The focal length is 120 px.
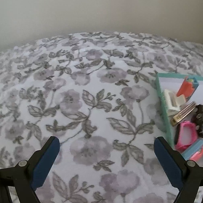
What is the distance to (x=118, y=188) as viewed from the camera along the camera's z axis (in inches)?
6.44

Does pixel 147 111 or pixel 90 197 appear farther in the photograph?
pixel 147 111

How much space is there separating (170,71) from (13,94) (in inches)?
18.50

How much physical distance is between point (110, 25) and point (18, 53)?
1.512 feet

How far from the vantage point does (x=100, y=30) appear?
1.612 feet

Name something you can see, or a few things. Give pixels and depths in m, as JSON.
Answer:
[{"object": "floral cloth", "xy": [74, 106], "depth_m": 0.265}]

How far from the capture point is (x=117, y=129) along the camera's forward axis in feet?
0.742

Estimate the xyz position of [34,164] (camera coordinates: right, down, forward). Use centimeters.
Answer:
(-4.5, 4.2, 6.6)

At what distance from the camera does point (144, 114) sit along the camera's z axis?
0.239m

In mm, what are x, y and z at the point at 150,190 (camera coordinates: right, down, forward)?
(81, 148, 154)

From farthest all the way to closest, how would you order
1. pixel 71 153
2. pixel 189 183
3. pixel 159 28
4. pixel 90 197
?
pixel 159 28, pixel 71 153, pixel 90 197, pixel 189 183

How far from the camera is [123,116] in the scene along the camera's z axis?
24.1 cm

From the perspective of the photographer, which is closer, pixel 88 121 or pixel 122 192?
pixel 122 192

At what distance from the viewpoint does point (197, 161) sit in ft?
0.536

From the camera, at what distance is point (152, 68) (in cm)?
31.5

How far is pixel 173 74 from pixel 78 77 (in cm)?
24.3

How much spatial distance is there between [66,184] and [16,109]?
0.765 feet

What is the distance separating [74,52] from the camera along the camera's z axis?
0.385m
